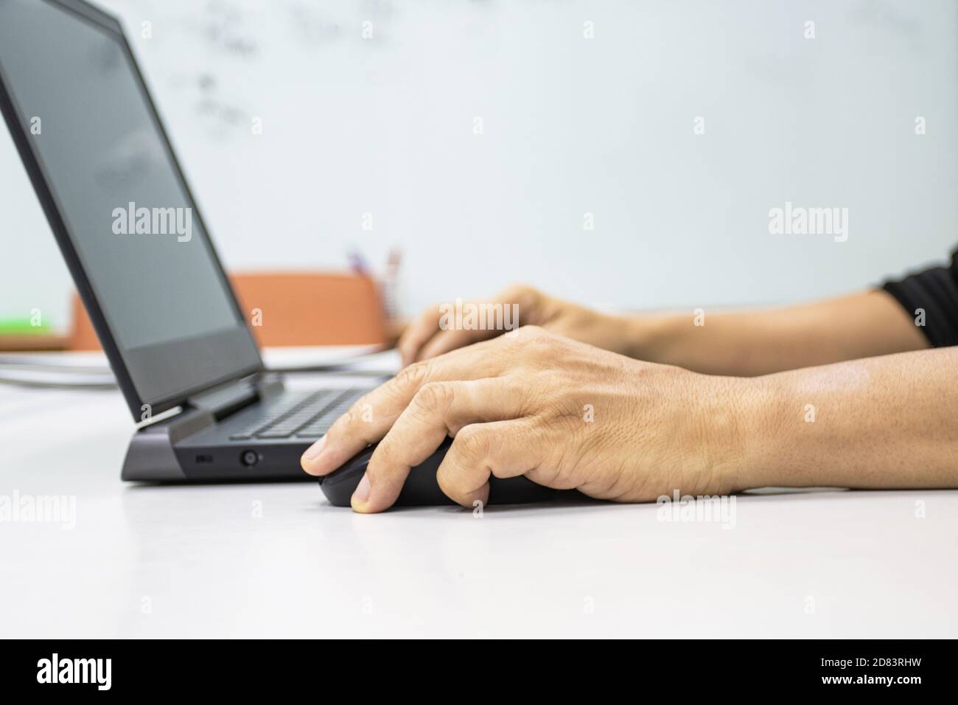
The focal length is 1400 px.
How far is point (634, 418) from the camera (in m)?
0.53
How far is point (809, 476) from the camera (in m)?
0.54
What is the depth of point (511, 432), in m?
0.52
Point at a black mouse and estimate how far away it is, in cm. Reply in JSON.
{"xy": [428, 484], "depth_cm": 53.6}
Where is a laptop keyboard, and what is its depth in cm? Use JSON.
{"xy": [303, 417], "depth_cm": 64.9}
